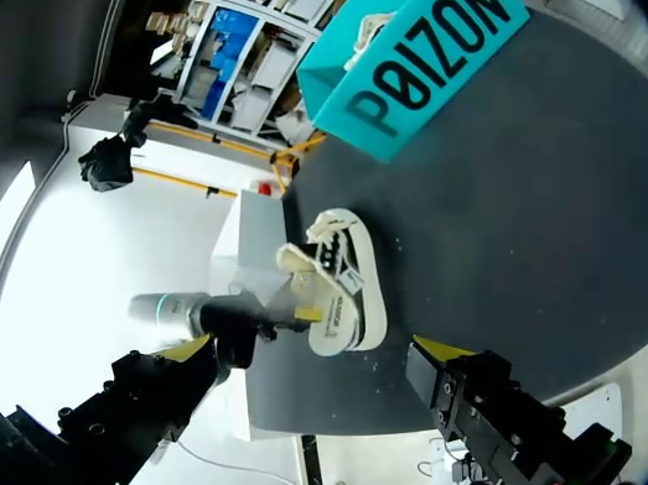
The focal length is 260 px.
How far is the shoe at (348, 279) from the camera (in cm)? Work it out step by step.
Physical size ≈ 12.4 cm
Opposite edges: (301, 299), (375, 269)
Size in pixels = √((375 − 301)² + (299 − 269)²) = 80 px
Distance from the camera = focal length × physical size / size in pixels = 260 × 12.4 / 80 = 40.3 cm
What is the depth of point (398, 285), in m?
0.358
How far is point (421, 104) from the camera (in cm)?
32.5
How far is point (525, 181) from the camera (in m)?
0.211
